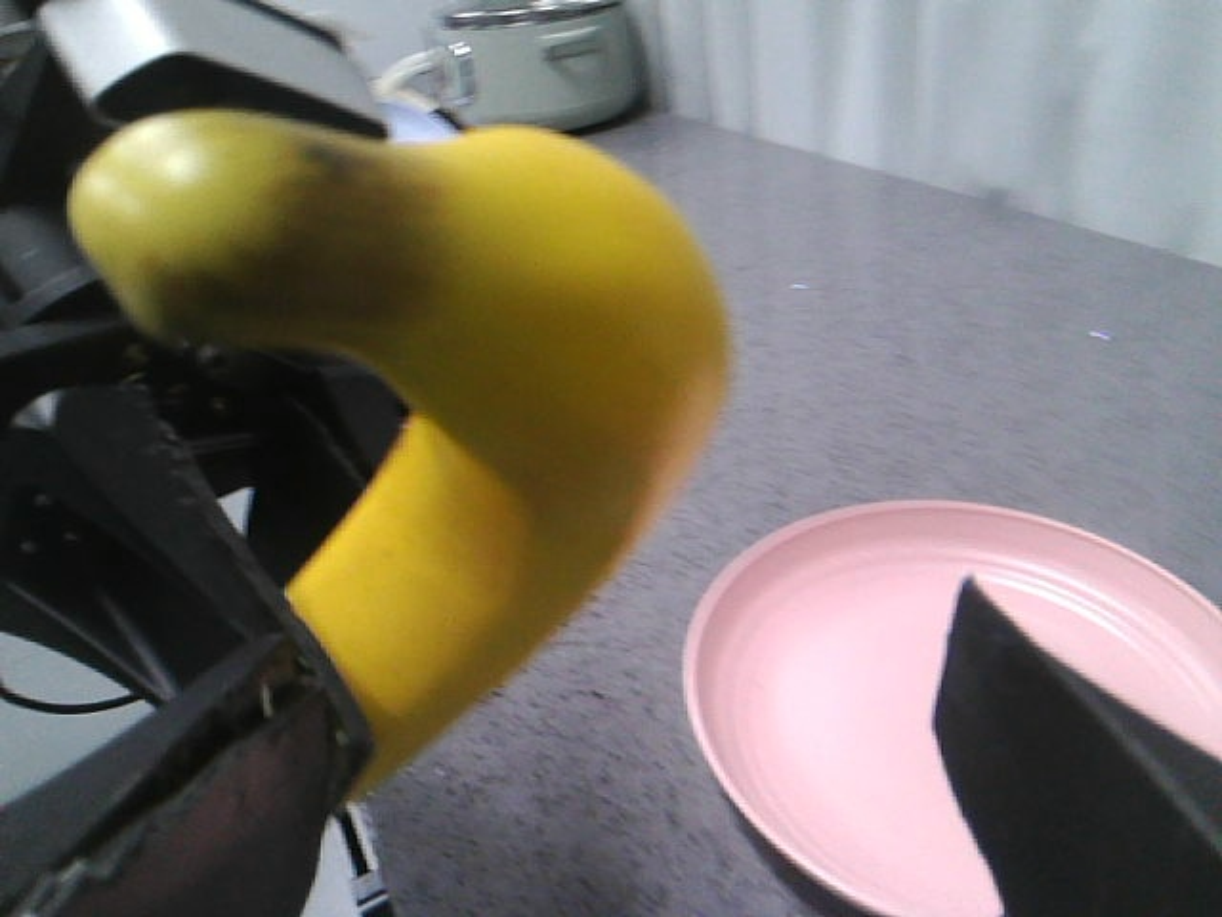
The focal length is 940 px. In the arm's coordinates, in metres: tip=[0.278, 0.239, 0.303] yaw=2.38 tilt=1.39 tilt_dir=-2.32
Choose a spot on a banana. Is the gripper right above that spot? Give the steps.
Banana: pixel (516, 277)
Spot straight below the gripper: (629, 694)
Error right in the picture ≈ -0.006 m
Error up in the picture ≈ 0.003 m
Picture right, in the arm's axes = (cos(yaw), sin(yaw)) = (cos(2.38), sin(2.38)) = (-0.724, 0.690)
Picture up, in the arm's axes = (-sin(yaw), cos(yaw)) = (-0.690, -0.724)
Move = error right × picture right + error up × picture up = -0.006 × (-0.724, 0.690) + 0.003 × (-0.690, -0.724) = (0.002, -0.006) m
Target = tip + move = (0.278, 0.239) + (0.002, -0.006) = (0.280, 0.233) m
Length of the move = √(0.002² + (-0.006)²) = 0.006 m
Lined up (within 0.02 m)? 0.006 < 0.02, so yes
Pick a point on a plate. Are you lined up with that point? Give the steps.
Plate: pixel (816, 635)
Spot straight below the gripper: (629, 694)
Error right in the picture ≈ 0.065 m
Error up in the picture ≈ 0.209 m
Picture right, in the arm's axes = (cos(yaw), sin(yaw)) = (cos(2.38), sin(2.38)) = (-0.724, 0.690)
Picture up, in the arm's axes = (-sin(yaw), cos(yaw)) = (-0.690, -0.724)
Move = error right × picture right + error up × picture up = 0.065 × (-0.724, 0.690) + 0.209 × (-0.690, -0.724) = (-0.191, -0.106) m
Target = tip + move = (0.278, 0.239) + (-0.191, -0.106) = (0.087, 0.133) m
Length of the move = √((-0.191)² + (-0.106)²) = 0.218 m
Lined up (within 0.02 m)? 0.218 ≥ 0.02, so no
